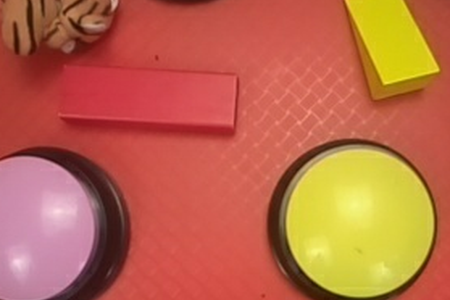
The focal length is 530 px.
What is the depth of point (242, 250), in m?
0.289
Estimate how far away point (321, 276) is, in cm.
25.7
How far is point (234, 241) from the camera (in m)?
0.289
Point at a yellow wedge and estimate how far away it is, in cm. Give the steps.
Position in the image: (387, 39)
Opposite edges: (358, 49), (420, 31)
Span in the image = sqrt((420 - 358)^2 + (49 - 31)^2) = 65 px
Real span ≈ 3.3 cm
Depth = focal length * real span / span in the image = 530 * 3.3 / 65 = 26.9 cm
